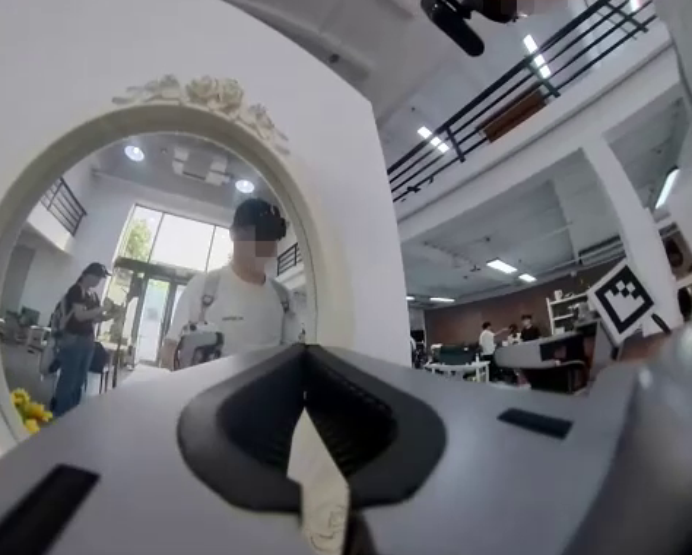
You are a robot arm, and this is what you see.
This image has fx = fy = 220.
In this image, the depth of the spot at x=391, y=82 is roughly three hundred sixteen centimetres.
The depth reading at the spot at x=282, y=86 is forty-one centimetres.
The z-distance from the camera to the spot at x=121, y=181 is nineteen centimetres.
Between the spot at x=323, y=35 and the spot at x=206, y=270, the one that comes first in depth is the spot at x=206, y=270.
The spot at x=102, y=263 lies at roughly eighteen centimetres from the camera.
